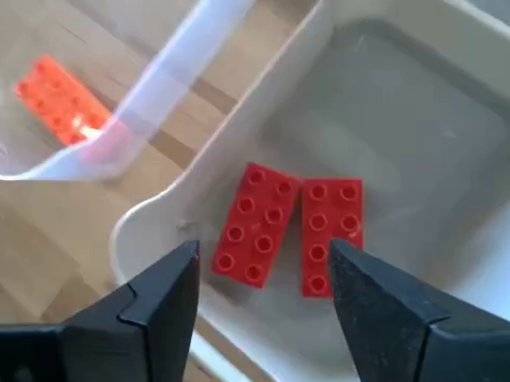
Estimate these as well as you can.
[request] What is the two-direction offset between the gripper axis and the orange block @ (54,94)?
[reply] Move 12.1 cm left and 3.8 cm up to align with the orange block @ (54,94).
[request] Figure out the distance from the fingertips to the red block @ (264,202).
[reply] Around 8.1 cm to the red block @ (264,202).
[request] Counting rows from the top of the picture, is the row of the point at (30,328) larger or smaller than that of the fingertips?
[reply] The row number is larger for the point at (30,328).
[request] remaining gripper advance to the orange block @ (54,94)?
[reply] 12.3 cm more.
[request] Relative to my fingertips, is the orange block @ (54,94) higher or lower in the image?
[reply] In the image, the orange block @ (54,94) appears higher than the fingertips.
